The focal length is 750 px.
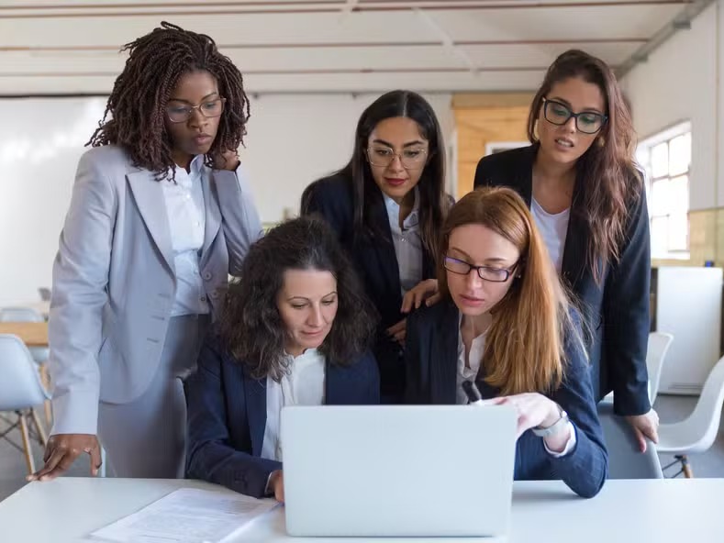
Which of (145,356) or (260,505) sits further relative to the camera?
(145,356)

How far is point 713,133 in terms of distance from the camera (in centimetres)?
617

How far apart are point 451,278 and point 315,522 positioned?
656 mm

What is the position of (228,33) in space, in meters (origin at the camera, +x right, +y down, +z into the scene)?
(-1.47, -2.62, 8.26)

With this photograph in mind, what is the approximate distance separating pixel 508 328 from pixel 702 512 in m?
0.50

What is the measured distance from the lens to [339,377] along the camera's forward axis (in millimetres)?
1707

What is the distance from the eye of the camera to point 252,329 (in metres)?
1.62

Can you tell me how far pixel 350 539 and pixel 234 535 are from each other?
187 mm

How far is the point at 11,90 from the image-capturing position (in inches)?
413

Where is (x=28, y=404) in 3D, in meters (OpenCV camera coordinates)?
(-1.62, 0.64, 3.64)

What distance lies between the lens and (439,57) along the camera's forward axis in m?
9.01

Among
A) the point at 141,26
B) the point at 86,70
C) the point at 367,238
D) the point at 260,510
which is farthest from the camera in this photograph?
the point at 86,70

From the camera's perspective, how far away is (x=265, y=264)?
1.70m

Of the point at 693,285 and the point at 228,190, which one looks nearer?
the point at 228,190

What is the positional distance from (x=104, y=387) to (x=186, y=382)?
0.18 meters

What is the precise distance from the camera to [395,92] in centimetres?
192

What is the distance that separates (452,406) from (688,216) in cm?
650

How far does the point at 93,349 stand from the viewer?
1.60 metres

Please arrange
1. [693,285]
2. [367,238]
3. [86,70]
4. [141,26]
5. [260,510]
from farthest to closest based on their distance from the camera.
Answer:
[86,70] > [141,26] > [693,285] > [367,238] > [260,510]

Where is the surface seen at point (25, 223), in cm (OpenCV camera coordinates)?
(-484, -69, 1078)

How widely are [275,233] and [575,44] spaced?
7.41 meters

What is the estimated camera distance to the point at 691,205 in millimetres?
6799
